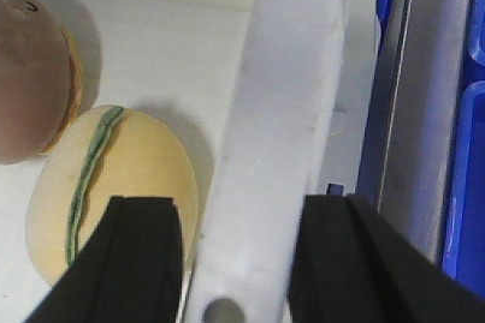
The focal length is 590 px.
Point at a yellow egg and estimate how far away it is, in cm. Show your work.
Pixel: (145, 161)
Edge pixels: (30, 203), (193, 173)
Apparent span = sqrt((193 - 30)^2 + (203 - 173)^2) = 166 px
Physical span: about 7.5 cm
Distance from the camera = focal length * physical span / apparent span = 590 * 7.5 / 166 = 26.7 cm
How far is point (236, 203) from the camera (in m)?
0.09
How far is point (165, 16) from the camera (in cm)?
35.4
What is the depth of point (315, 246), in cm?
9.3
